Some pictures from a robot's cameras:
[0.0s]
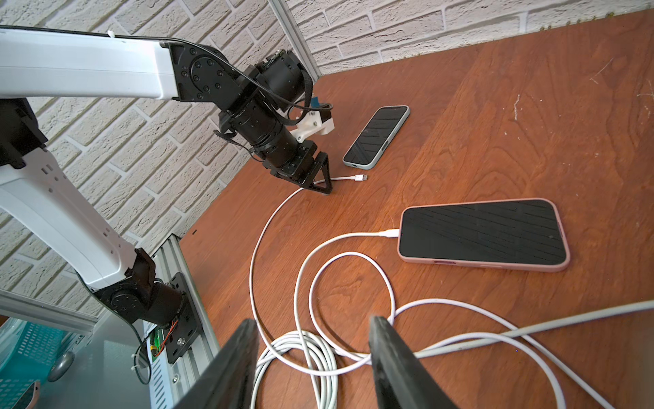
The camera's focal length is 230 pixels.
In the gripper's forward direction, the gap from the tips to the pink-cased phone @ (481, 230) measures 15.4 centimetres.
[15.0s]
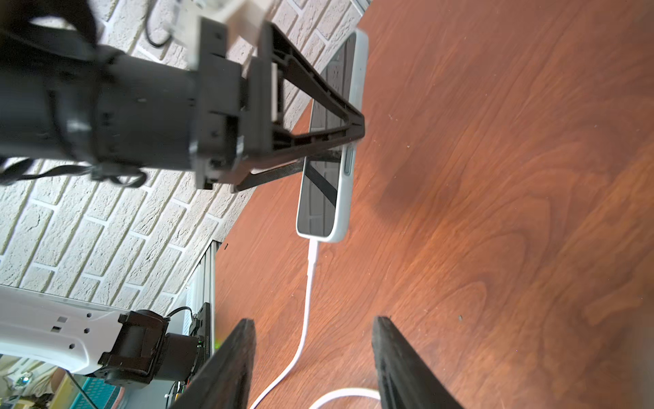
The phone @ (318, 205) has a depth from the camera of 18.6 centimetres.
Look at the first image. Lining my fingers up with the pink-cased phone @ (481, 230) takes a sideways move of 18.2 centimetres right.
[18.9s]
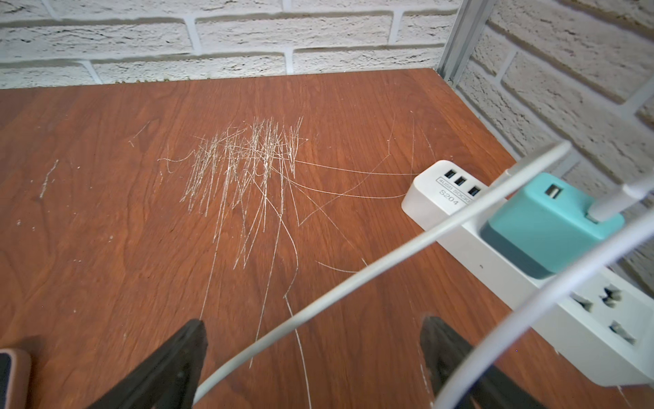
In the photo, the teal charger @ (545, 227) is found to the right of the gripper.
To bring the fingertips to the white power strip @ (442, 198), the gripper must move 10.4 centimetres right, 0.4 centimetres up and 11.1 centimetres forward.
